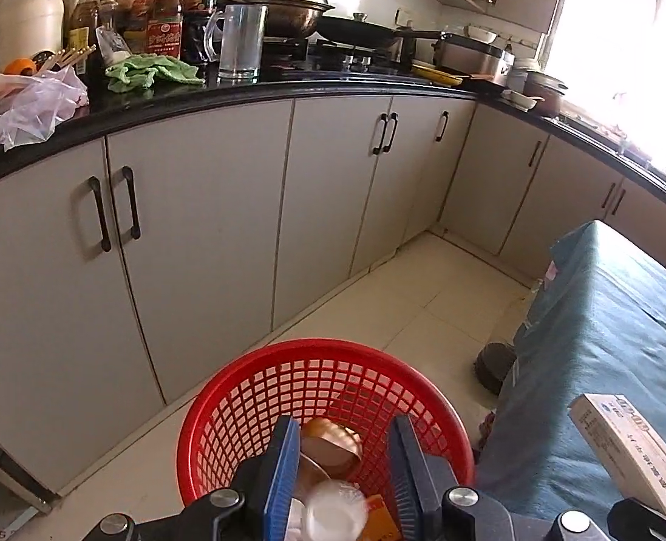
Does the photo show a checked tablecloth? No
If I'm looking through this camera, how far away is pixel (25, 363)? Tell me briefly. The depth is 45.2 cm.
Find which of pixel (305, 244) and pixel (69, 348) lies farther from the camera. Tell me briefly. Farther: pixel (305, 244)
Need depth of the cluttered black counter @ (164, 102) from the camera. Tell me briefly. Around 48.5 cm.
